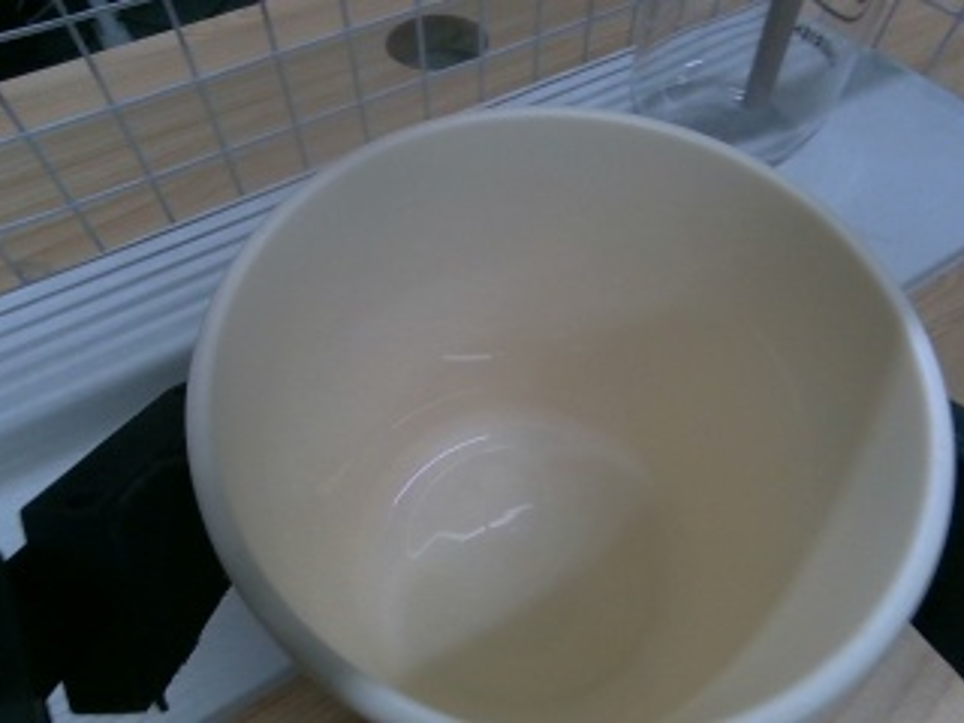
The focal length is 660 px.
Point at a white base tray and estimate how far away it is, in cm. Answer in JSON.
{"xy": [16, 393], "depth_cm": 18.8}
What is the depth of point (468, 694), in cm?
10.3
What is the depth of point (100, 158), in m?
0.269
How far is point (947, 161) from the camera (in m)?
0.239
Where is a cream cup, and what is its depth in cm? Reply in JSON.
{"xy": [558, 438], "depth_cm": 13.0}
